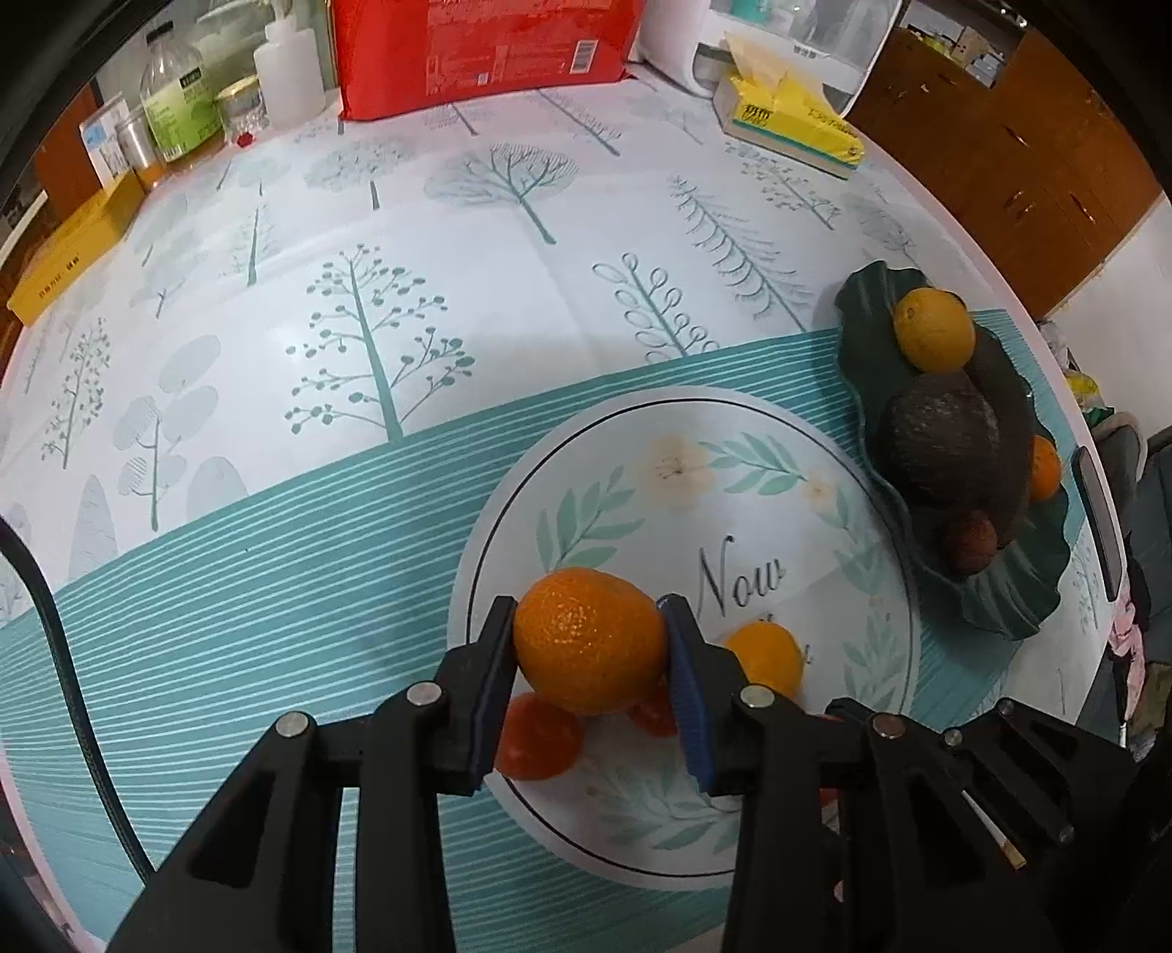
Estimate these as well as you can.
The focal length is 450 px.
5.4 centimetres wide hole, the orange seen at 587,636 pass or not
Answer yes or no.
Answer:
yes
What's the camera's distance to the orange seen at 587,636?
Answer:
Close to 9.6 centimetres.
